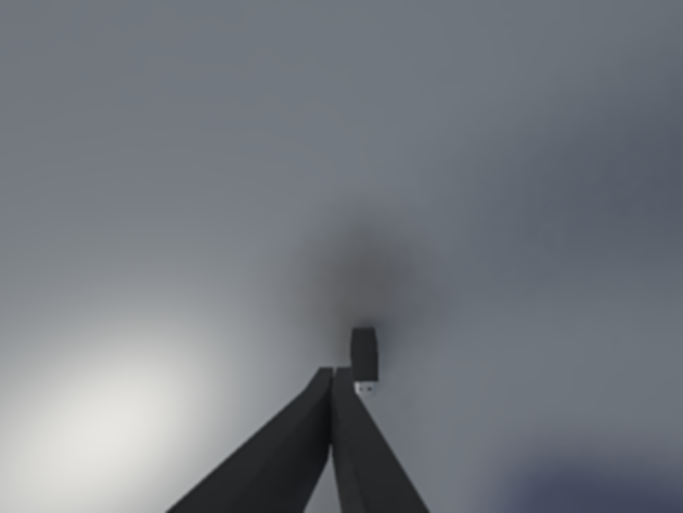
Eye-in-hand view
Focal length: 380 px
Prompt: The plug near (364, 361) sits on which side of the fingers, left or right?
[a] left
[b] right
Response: b

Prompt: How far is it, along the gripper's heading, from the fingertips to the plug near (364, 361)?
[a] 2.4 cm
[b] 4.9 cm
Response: a

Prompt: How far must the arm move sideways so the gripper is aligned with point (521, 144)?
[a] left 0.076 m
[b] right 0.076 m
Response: b

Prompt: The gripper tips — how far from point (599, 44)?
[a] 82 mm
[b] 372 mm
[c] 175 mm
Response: c

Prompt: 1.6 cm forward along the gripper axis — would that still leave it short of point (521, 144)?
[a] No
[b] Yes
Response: b

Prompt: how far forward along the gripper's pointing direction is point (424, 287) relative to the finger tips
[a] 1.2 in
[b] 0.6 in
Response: a

